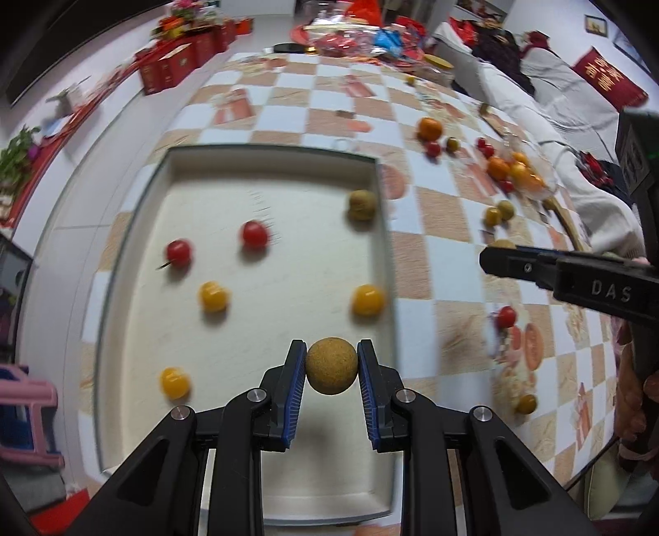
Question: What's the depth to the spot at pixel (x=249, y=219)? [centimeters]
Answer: 20.6 cm.

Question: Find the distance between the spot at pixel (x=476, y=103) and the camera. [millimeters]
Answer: 424 mm.

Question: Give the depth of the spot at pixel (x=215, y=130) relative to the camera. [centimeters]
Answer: 24.9 cm.

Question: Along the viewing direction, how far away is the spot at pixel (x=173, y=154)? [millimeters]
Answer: 192 mm.

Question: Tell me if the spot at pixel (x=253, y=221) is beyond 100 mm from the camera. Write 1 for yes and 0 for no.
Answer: 1

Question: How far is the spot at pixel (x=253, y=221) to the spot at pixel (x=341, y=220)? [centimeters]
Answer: 7.9 cm.

